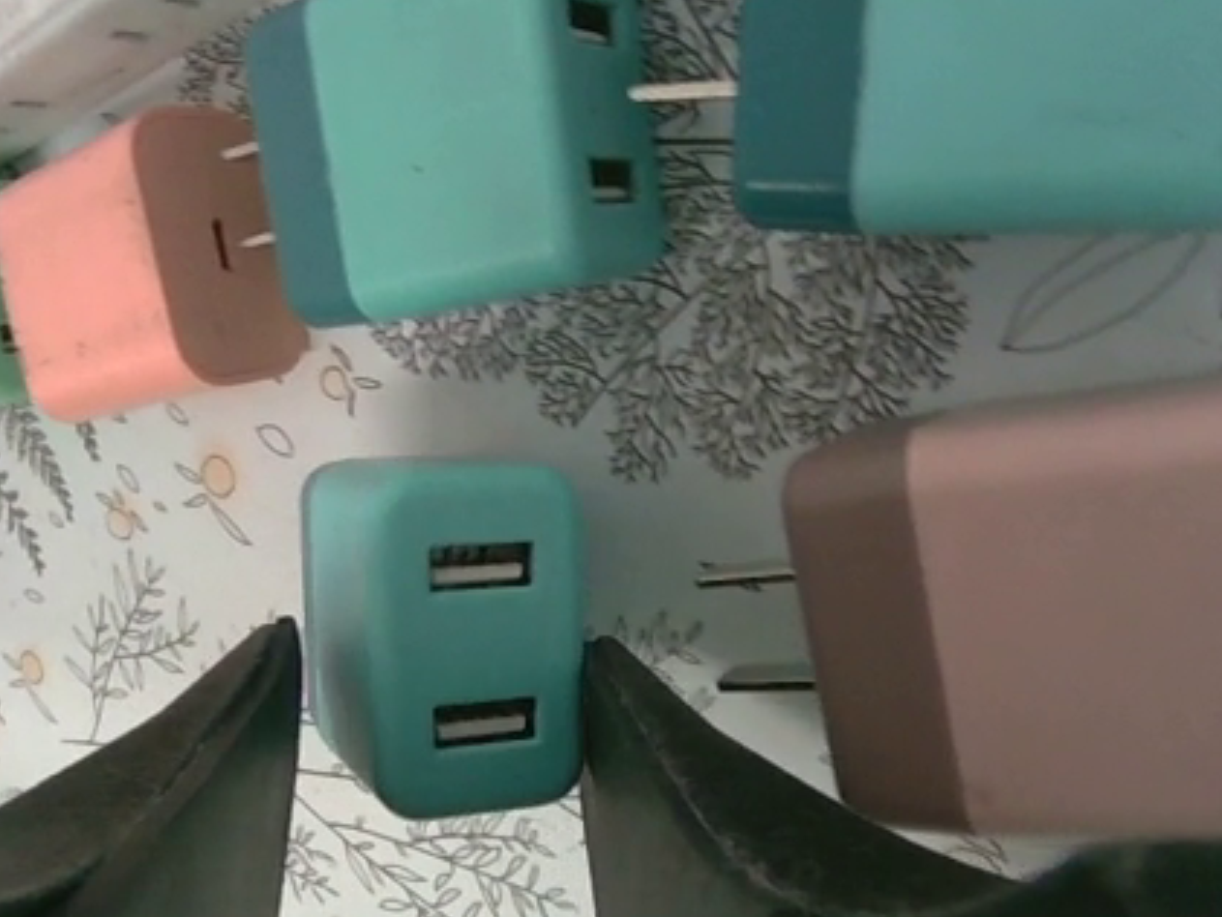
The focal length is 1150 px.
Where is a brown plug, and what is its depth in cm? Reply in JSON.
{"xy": [1098, 605], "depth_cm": 10.0}
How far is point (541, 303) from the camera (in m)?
0.16
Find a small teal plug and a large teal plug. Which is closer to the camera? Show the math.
Small teal plug: pixel (448, 605), depth ≈ 13.1 cm
Large teal plug: pixel (1052, 13), depth ≈ 9.2 cm
Depths: 9.2 < 13.1
Answer: large teal plug
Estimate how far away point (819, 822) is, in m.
0.09
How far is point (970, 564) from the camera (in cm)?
10.4
